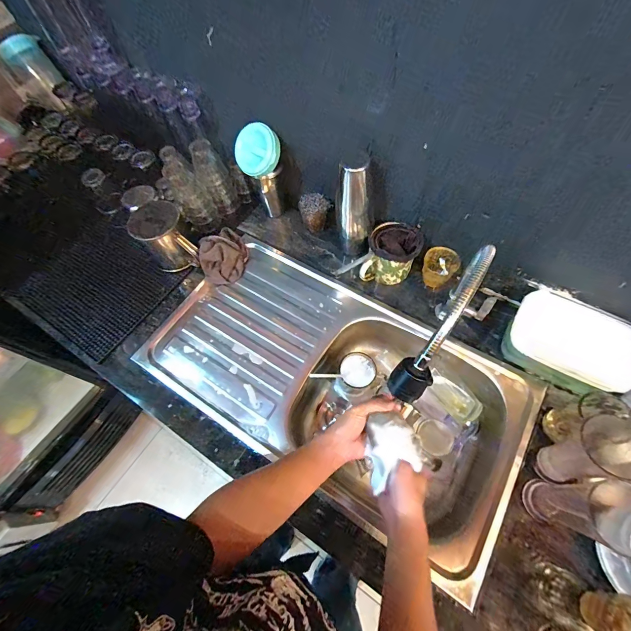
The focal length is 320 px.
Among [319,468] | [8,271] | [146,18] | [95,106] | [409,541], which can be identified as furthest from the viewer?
[8,271]

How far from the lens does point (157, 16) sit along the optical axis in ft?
2.21

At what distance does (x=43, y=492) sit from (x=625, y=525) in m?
1.65

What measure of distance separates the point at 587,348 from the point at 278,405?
57.0 centimetres

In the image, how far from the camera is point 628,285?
1.803 feet

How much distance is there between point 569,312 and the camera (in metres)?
0.59

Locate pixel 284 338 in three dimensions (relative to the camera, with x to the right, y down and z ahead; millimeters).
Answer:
(-68, 51, 706)

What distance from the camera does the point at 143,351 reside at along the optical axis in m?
0.69

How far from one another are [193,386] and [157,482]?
942mm

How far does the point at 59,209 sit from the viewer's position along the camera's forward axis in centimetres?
101.7

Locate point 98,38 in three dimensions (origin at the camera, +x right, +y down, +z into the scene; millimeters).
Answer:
(-518, -661, 770)

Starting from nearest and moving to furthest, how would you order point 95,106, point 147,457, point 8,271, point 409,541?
point 409,541 → point 95,106 → point 8,271 → point 147,457

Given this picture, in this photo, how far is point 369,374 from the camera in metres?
0.68

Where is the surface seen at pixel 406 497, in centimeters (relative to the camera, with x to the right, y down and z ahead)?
(12.8, 25.5, 45.2)

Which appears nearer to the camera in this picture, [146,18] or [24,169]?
[146,18]

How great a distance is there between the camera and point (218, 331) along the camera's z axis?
711 mm

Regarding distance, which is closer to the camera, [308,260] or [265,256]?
[308,260]

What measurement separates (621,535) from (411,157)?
67.4 centimetres

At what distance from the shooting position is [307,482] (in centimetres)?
46.8

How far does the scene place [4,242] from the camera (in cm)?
101.5

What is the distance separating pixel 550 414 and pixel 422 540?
345 mm

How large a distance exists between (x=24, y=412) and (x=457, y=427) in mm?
1346

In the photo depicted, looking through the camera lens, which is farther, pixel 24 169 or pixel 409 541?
pixel 24 169
